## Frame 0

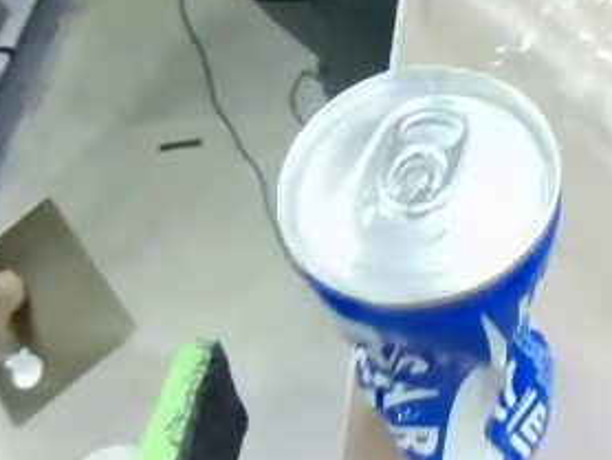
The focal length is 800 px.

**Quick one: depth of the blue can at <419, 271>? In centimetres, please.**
13.4 cm

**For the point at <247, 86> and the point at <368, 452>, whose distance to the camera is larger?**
the point at <247, 86>

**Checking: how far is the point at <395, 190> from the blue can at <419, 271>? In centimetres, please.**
1.7 cm

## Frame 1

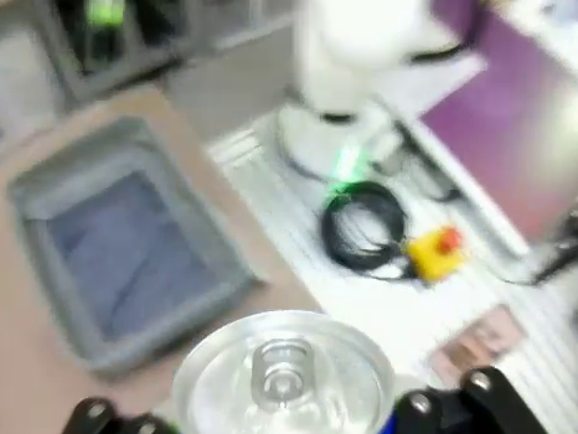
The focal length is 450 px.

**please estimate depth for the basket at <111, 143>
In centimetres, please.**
59.1 cm

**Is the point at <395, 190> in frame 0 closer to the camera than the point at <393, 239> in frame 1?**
yep

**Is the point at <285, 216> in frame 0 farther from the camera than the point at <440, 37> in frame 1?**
nope

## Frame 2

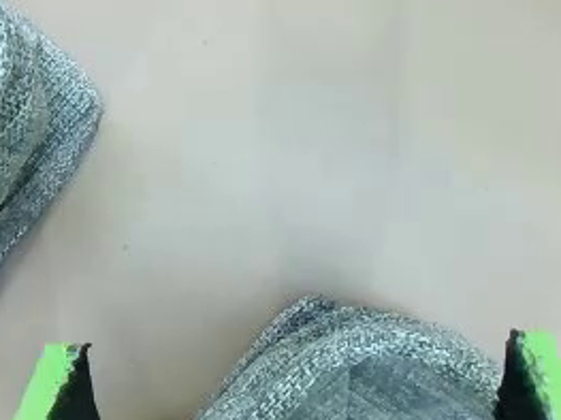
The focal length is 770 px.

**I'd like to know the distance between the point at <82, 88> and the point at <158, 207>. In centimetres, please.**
5.0 cm

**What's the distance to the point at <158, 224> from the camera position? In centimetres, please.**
26.3 cm

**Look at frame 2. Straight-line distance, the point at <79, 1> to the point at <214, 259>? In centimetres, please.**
10.4 cm

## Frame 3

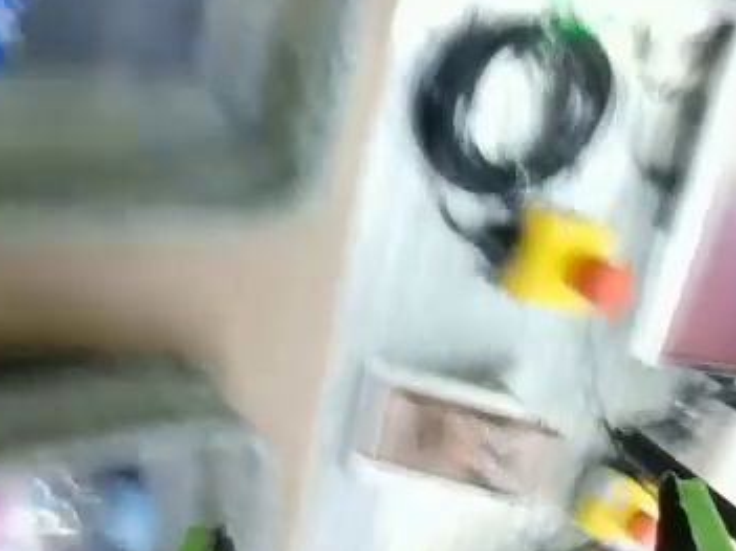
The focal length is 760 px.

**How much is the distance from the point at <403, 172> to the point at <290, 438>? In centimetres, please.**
22.0 cm

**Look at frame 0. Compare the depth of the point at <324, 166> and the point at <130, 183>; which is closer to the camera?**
the point at <324, 166>

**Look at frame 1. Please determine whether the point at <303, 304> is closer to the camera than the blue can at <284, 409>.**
nope

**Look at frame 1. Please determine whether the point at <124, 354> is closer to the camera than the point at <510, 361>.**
yep

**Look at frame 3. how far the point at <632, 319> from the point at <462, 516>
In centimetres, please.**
25.7 cm

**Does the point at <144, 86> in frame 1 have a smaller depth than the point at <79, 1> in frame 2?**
nope

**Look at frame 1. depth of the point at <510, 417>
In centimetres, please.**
8.9 cm

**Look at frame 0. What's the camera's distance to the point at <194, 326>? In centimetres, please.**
133.4 cm

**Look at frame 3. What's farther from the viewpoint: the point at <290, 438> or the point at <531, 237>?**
the point at <531, 237>

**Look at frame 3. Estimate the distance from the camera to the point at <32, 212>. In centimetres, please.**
21.6 cm

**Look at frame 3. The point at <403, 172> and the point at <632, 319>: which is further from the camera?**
the point at <632, 319>

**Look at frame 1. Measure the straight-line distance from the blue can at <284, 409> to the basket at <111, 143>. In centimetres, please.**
57.4 cm

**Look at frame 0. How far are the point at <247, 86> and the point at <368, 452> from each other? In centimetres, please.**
137.9 cm

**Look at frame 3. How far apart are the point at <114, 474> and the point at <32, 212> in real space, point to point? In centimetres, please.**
16.4 cm

